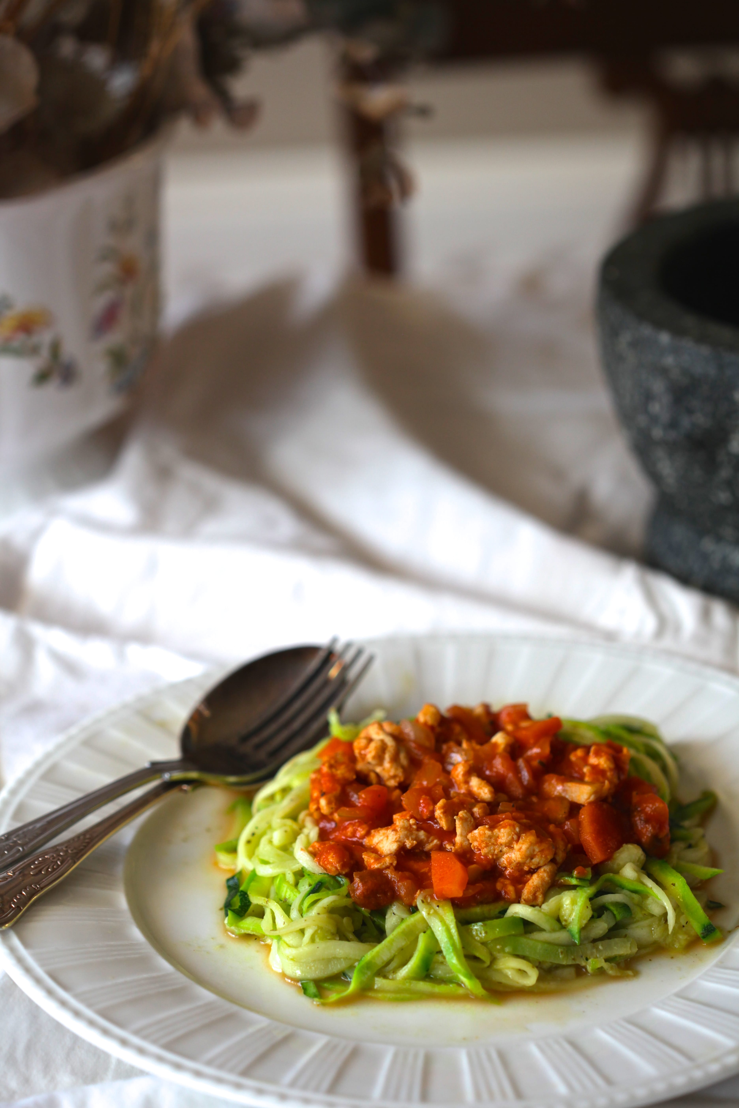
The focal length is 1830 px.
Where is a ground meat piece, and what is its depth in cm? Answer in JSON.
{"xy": [513, 847], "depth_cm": 59.8}
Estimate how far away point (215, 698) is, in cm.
70.5
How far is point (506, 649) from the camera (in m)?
0.734
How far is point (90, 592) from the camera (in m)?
0.858
